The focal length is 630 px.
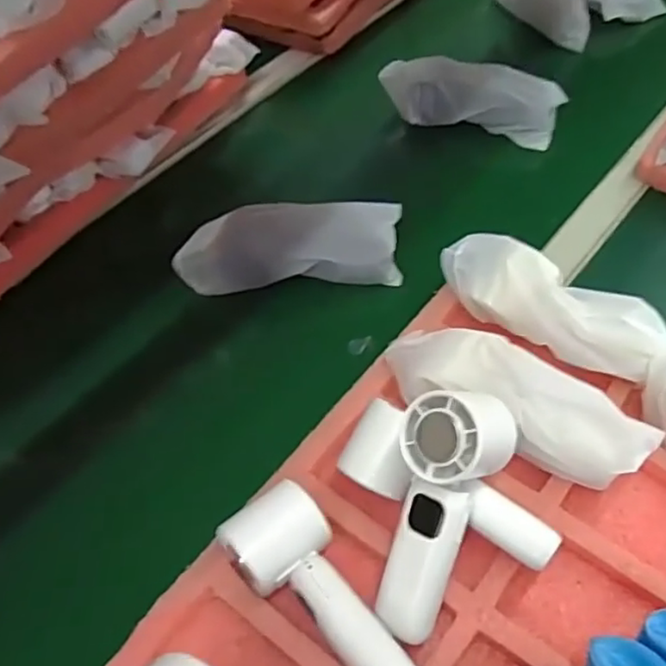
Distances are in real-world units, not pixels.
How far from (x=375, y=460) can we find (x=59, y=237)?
44.0 cm

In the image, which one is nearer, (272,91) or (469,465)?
(469,465)

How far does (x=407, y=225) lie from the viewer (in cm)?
76.6

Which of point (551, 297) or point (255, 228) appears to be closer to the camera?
point (551, 297)

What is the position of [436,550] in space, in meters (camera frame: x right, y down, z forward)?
(0.063, 0.131, 0.366)

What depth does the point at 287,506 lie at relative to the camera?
398 mm

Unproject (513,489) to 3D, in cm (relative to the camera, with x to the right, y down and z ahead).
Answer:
(12.5, 10.8, 41.6)

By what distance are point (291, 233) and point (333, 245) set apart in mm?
39

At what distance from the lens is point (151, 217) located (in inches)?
28.07

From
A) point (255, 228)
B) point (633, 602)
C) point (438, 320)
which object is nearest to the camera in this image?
point (633, 602)

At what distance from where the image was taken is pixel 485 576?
1.266ft

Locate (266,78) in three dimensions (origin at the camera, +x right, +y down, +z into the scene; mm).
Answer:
(-80, -320, 821)

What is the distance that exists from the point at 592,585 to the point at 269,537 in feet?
0.700

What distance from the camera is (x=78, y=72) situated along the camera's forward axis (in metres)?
0.600

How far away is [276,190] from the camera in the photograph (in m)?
0.757

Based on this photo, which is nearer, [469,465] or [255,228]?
[469,465]

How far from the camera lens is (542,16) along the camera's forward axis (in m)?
0.771

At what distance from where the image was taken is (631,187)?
616mm

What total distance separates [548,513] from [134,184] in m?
0.545

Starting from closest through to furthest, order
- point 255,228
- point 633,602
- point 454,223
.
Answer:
point 633,602, point 255,228, point 454,223

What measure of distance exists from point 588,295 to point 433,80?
0.349 meters

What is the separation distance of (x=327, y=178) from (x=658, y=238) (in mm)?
378

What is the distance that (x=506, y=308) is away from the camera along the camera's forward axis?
0.476 metres
